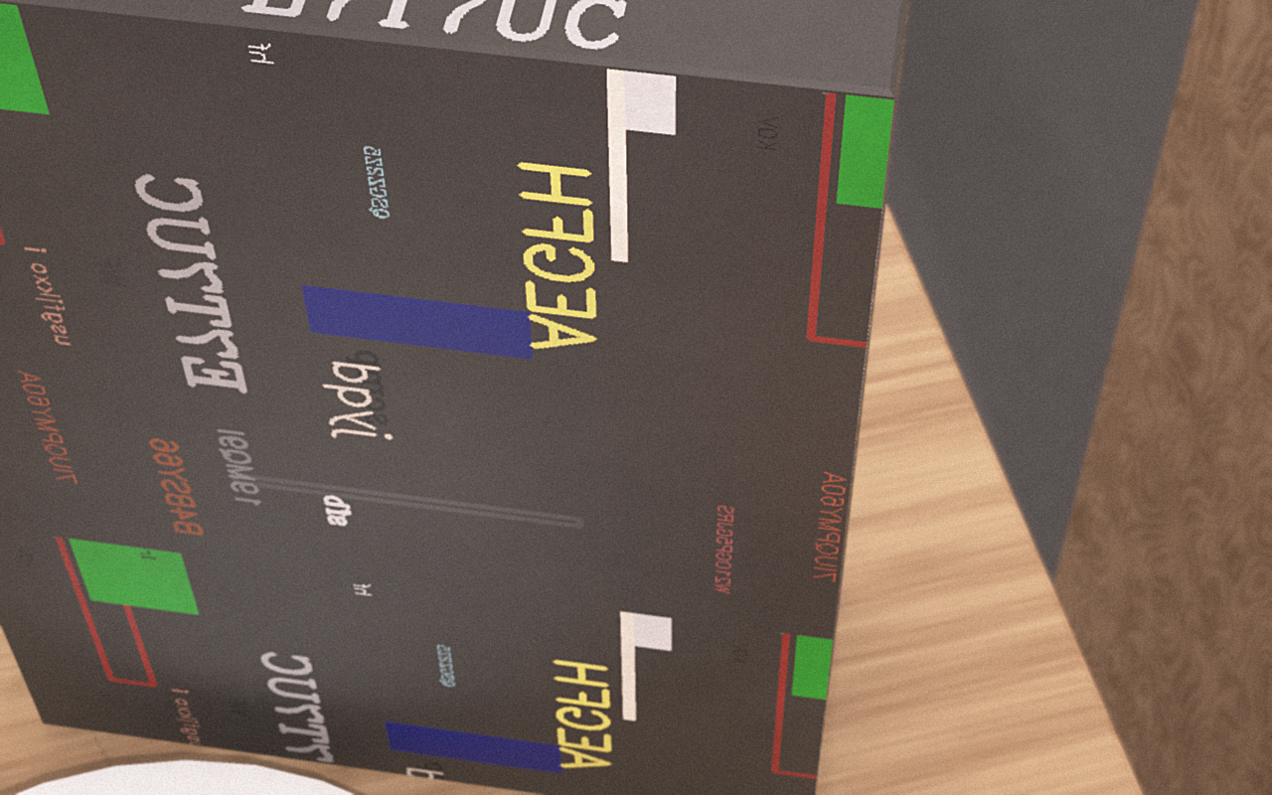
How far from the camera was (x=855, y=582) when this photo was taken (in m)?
0.515

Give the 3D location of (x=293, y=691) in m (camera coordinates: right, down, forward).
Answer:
(-0.069, 0.059, 0.464)

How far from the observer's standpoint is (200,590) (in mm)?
438

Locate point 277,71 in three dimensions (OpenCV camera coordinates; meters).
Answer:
(-0.050, -0.046, 0.321)

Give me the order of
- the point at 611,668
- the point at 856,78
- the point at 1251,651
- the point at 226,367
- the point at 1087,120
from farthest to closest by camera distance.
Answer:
1. the point at 1087,120
2. the point at 1251,651
3. the point at 611,668
4. the point at 226,367
5. the point at 856,78

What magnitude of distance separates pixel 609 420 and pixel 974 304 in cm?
127.8

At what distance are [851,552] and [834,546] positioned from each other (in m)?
0.129

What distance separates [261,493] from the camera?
16.06 inches

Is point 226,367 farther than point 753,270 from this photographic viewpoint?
Yes

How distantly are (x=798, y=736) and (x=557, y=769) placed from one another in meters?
0.056

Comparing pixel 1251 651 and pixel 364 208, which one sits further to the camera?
pixel 1251 651

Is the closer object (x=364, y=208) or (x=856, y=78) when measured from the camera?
(x=856, y=78)

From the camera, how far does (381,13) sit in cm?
31.6

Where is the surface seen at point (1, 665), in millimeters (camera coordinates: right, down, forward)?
(-139, 59, 504)

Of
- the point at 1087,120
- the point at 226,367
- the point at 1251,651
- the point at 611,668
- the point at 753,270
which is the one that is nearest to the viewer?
the point at 753,270

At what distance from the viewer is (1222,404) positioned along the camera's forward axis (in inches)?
44.31

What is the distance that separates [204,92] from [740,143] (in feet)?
0.253

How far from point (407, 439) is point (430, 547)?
3.2 cm

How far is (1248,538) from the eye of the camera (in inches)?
44.40

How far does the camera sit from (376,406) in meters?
0.381

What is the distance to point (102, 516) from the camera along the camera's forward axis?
1.386ft

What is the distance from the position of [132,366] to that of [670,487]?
9.2cm

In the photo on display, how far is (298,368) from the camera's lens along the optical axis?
0.376 m
